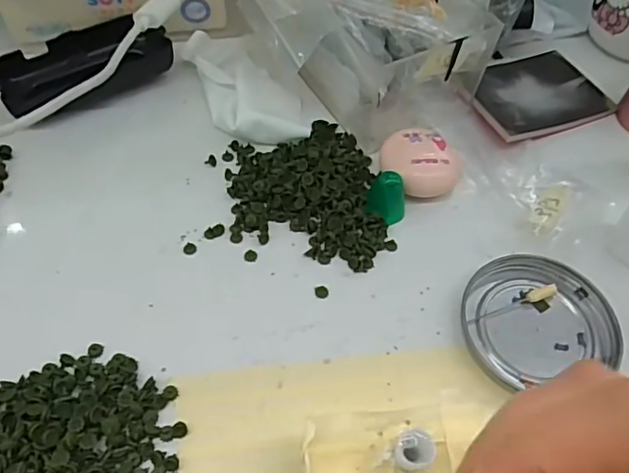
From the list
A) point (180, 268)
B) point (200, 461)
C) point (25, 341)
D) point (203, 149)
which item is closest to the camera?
point (200, 461)

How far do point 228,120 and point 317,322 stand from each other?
142mm

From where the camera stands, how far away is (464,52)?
1.056ft

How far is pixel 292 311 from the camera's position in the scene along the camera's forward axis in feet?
0.94

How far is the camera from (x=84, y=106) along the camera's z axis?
0.37 metres

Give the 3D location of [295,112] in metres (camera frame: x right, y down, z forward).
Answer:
(-0.013, -0.083, 0.364)

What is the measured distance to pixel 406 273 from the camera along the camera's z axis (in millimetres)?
303

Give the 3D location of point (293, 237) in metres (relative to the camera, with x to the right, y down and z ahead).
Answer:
(-0.012, 0.001, 0.313)

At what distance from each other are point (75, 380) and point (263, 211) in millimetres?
132

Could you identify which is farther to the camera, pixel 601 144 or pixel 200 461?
pixel 601 144

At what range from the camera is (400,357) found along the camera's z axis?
27.5 centimetres

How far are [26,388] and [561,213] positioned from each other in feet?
0.98

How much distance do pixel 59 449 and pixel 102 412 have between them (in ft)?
0.07

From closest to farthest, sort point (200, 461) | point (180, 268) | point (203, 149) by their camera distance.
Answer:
point (200, 461) → point (180, 268) → point (203, 149)

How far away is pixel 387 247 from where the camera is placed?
31.2cm

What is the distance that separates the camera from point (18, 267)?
29.5 cm

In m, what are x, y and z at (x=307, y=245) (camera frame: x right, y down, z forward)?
(-0.004, 0.005, 0.310)

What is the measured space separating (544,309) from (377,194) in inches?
4.33

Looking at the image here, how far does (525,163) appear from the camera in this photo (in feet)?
1.14

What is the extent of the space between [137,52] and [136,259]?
0.524 feet

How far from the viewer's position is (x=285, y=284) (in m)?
0.30

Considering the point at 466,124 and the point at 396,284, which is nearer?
the point at 396,284

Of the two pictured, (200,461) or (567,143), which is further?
(567,143)
